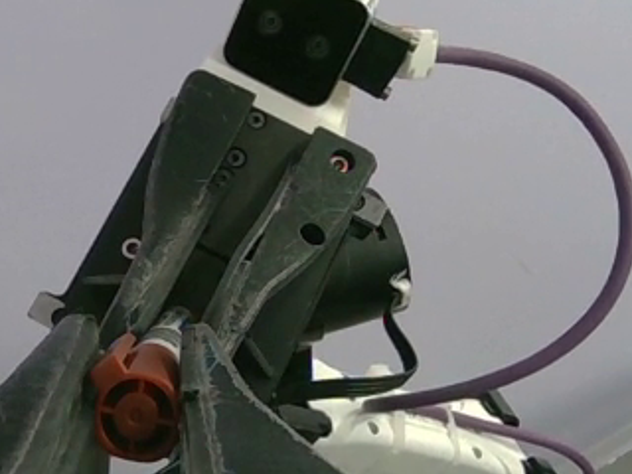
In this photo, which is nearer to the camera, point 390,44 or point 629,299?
point 390,44

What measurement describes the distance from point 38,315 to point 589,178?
700mm

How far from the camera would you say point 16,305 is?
810 mm

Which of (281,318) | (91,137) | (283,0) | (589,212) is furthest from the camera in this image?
(589,212)

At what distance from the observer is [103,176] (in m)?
0.804

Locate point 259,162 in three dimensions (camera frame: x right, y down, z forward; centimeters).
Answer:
(-1.9, -2.4, 27.8)

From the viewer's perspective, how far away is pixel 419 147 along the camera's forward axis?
0.849 meters

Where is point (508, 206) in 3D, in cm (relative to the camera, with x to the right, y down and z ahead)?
(18.0, -2.9, 86.4)

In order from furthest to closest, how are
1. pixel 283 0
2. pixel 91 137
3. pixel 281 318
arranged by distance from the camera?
pixel 91 137
pixel 283 0
pixel 281 318

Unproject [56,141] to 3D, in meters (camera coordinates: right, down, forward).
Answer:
(-0.250, -0.092, 0.796)

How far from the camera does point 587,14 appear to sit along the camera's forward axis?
849 millimetres

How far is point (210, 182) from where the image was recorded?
0.812 feet

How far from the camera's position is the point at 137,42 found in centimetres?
79.2

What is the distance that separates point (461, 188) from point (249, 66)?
0.581 m

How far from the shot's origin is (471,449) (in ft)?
1.622

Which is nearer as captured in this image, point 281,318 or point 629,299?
point 281,318

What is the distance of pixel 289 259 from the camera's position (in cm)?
24.3

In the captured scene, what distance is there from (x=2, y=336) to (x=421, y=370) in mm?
417

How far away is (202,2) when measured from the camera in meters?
0.794

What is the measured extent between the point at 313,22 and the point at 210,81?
0.046 meters

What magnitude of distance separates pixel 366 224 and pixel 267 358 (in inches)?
2.54

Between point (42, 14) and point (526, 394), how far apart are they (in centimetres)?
60.5

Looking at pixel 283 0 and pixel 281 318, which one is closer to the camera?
pixel 281 318
